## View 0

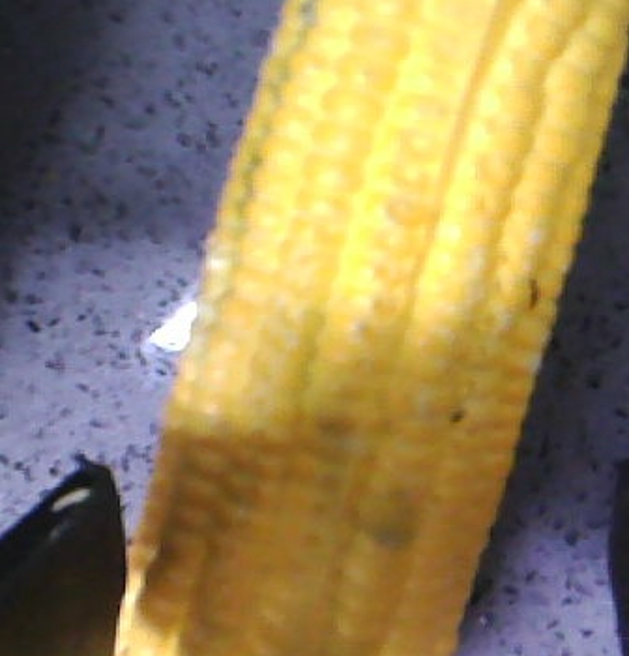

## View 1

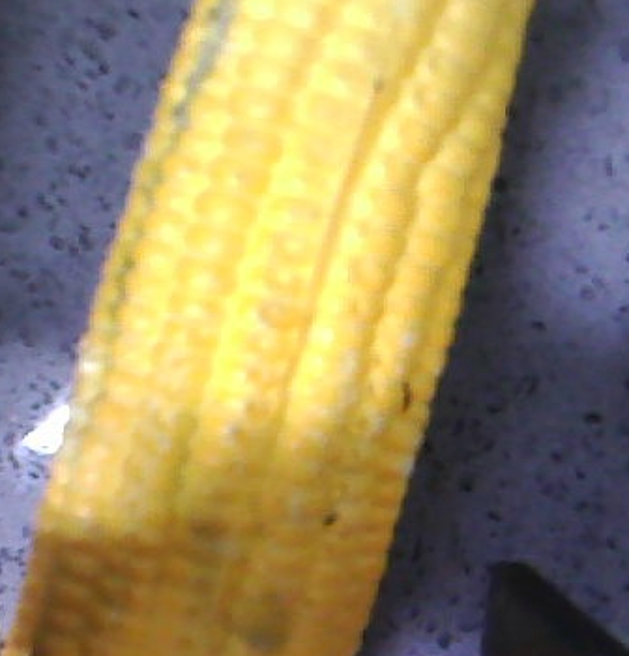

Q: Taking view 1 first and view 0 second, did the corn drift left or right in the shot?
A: right
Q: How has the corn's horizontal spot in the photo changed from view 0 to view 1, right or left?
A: left
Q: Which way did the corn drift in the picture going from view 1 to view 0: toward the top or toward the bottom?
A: toward the top
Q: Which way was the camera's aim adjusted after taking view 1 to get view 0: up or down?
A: down
